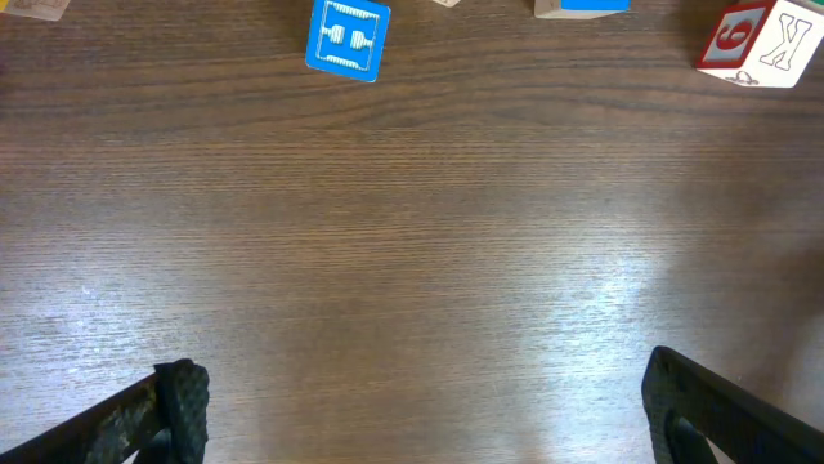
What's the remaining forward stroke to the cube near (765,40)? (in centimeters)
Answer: 13.3cm.
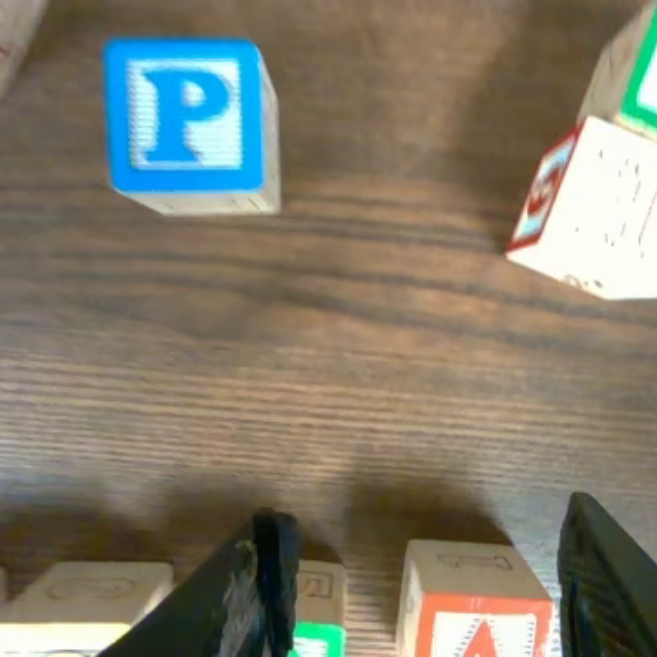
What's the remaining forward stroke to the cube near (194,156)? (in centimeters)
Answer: 5.3cm.
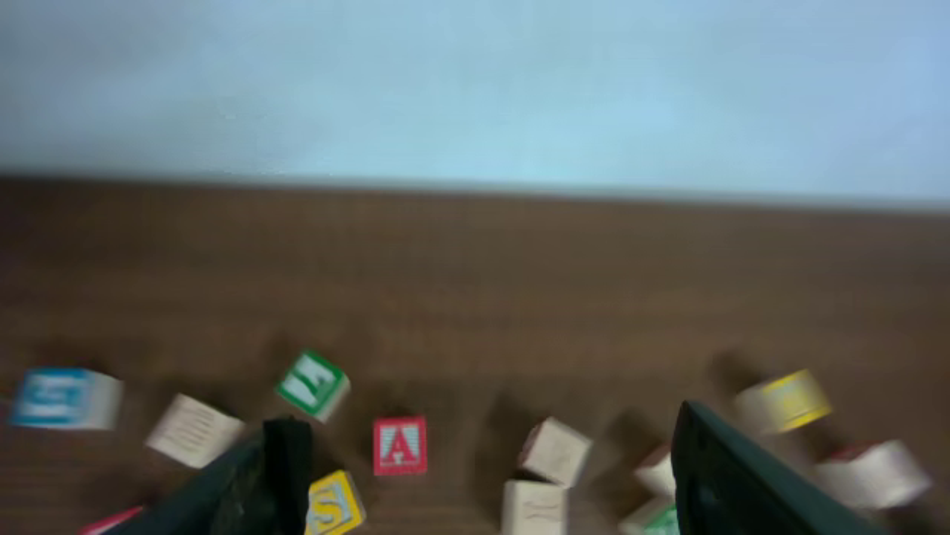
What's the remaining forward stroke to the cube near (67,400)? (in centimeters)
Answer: 14.1cm.
